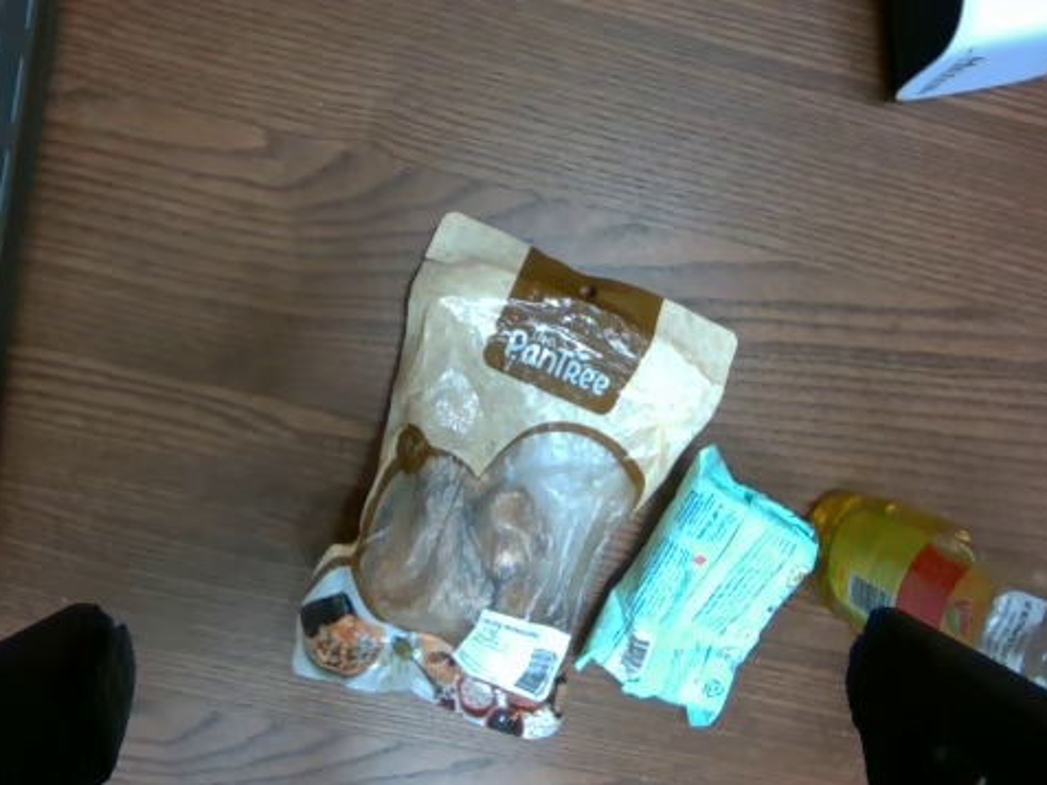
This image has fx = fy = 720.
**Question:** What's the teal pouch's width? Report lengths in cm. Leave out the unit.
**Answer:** 7.0

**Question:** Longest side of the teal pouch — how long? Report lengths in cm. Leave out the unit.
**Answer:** 11.8

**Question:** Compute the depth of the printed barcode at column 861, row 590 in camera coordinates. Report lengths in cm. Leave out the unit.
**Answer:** 31.6

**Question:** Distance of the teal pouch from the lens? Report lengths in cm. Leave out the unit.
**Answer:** 33.7

